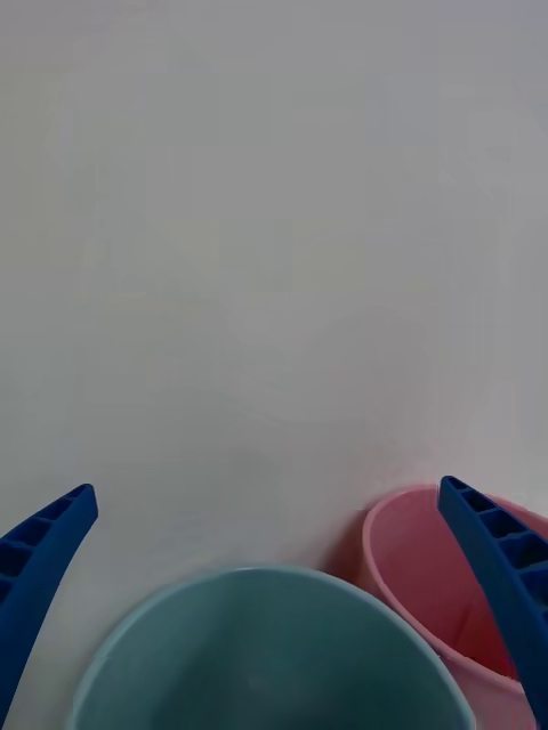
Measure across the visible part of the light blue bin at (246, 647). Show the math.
Real span ≈ 15.1 cm
Edges: (102, 648), (429, 648)
Span in pixels = 429 − 102 = 327 px
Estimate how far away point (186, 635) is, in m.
0.230
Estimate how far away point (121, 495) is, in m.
0.198
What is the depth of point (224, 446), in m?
0.222
